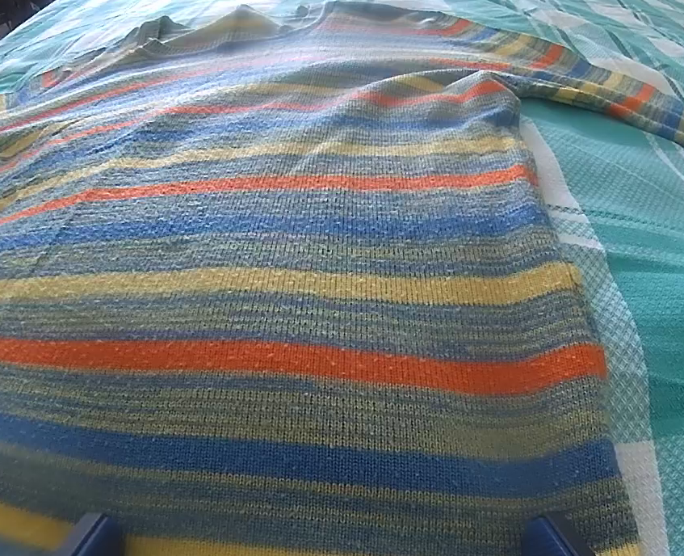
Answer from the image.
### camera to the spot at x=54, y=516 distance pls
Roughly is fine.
9 cm

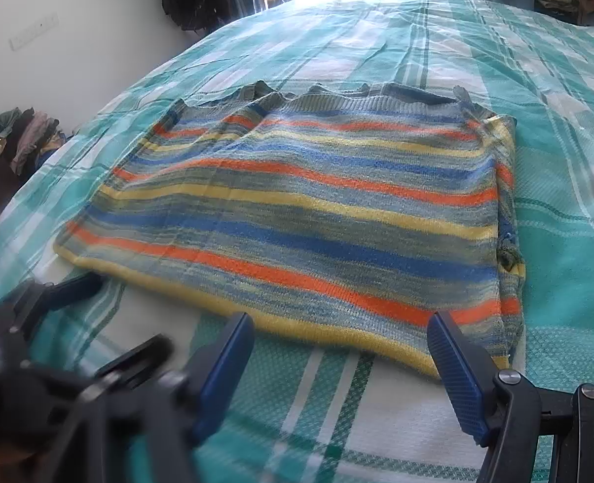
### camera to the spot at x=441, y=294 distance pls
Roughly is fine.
13 cm

